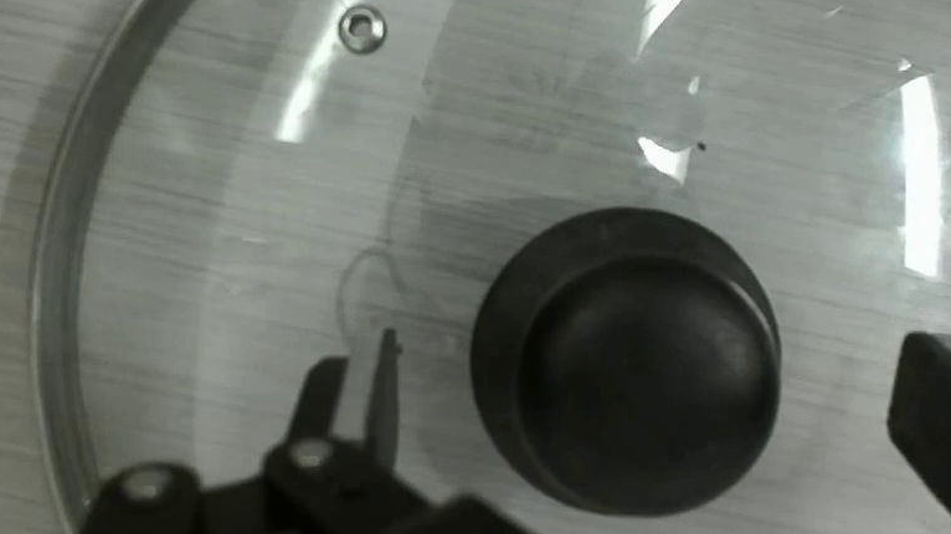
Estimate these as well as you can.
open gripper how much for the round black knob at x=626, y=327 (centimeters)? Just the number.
5.8
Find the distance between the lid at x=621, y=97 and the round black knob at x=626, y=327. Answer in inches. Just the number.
2.7
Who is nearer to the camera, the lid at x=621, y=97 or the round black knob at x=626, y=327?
round black knob
